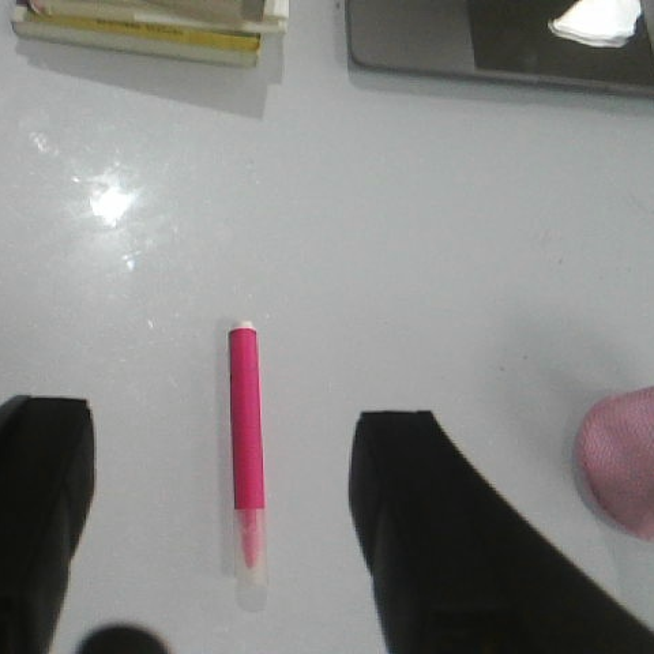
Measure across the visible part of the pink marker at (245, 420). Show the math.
Physical size ≈ 12.9 cm
Opposite edges: (242, 323), (252, 585)
Apparent size = √((252 − 242)² + (585 − 323)²) = 262 px
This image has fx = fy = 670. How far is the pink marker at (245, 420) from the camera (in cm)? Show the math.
Distance from the camera = focal length × physical size ÷ apparent size = 670 × 12.9 ÷ 262 = 33.0 cm
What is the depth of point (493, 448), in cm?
36.7
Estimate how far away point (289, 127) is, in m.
0.421
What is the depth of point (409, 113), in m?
0.436
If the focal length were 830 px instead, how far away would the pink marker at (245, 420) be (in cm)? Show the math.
Distance from the camera = focal length × physical size ÷ apparent size = 830 × 12.9 ÷ 262 = 40.9 cm
